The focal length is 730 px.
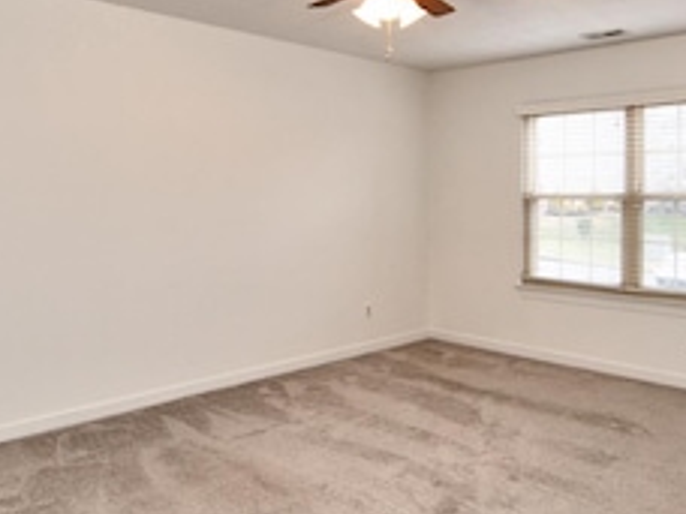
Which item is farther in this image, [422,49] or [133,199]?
[422,49]

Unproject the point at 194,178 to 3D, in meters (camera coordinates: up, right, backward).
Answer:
(0.53, -0.99, -4.72)

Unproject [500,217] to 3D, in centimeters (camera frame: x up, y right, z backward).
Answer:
(36, 128, -609)

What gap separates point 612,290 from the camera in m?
5.50

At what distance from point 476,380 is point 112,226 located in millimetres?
2706

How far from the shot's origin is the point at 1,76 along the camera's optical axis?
3759 millimetres

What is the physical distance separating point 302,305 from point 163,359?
124 centimetres

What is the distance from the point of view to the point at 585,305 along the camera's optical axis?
18.5 ft

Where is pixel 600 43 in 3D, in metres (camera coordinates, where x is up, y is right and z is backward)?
(1.56, 1.84, -5.23)

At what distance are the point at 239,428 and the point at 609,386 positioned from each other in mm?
2586

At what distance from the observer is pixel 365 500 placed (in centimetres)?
333

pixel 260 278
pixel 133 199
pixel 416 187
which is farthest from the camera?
pixel 416 187

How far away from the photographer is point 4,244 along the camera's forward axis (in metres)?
3.88

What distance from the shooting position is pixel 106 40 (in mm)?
4166

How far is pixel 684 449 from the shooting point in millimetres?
4025

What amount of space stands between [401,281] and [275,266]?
57.5 inches

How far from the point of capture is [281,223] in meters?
5.34

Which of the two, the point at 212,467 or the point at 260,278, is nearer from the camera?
the point at 212,467

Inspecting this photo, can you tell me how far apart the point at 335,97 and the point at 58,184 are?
7.76 ft

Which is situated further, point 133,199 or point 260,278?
point 260,278

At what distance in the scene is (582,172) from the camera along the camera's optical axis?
222 inches

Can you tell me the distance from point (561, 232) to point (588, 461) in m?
2.37

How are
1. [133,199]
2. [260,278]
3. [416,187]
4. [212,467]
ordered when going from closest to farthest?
[212,467] → [133,199] → [260,278] → [416,187]
